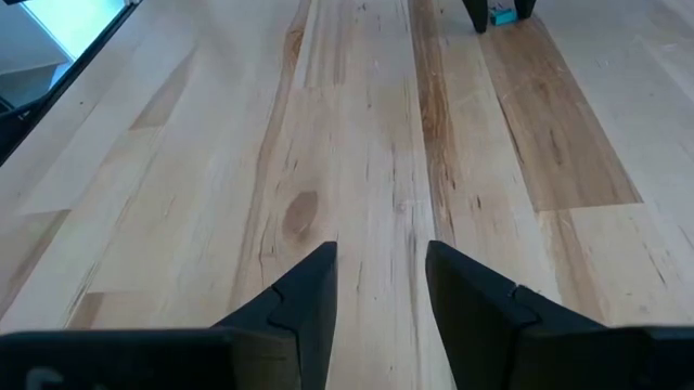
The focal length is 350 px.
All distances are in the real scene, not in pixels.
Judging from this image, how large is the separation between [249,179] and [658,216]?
0.634 feet

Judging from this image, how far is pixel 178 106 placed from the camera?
0.858 ft

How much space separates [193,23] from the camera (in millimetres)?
346

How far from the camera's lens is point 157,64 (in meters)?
0.309

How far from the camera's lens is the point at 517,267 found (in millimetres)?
140

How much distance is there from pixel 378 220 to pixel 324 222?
1.05 inches

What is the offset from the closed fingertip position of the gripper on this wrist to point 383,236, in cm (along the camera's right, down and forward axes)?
(0.3, 0.1, 5.2)

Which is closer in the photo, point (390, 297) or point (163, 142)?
point (390, 297)

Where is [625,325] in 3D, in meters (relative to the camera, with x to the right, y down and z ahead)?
(0.095, 0.046, 0.121)

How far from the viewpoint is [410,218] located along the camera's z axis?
16.4 cm

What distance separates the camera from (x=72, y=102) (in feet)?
0.981

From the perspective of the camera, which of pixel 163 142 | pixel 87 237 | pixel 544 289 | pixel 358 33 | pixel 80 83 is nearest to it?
pixel 544 289

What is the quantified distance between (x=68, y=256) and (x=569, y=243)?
0.827 ft

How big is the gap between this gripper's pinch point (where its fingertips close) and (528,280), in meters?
0.066

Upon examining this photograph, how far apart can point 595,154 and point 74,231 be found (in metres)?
0.284

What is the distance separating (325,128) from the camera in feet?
0.702

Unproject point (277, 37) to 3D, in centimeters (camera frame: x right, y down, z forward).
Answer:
(-6.4, -13.3, 29.4)

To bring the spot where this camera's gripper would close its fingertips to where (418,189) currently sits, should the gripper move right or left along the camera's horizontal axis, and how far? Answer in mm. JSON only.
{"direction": "right", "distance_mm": 21}

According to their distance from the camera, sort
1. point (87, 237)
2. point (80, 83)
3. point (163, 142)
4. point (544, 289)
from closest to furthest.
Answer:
point (544, 289) → point (87, 237) → point (163, 142) → point (80, 83)

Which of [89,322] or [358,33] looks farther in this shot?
[358,33]

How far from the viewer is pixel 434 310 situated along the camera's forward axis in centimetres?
9.6

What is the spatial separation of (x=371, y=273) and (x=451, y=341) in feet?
0.224

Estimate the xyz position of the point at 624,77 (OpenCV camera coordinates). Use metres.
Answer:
(0.148, -0.064, 0.190)

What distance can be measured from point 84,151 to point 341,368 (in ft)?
0.804

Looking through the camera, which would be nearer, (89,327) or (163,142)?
(89,327)

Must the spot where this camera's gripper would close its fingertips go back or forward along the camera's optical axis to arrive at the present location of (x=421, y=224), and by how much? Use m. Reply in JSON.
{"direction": "forward", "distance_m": 0.052}

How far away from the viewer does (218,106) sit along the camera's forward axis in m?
0.250
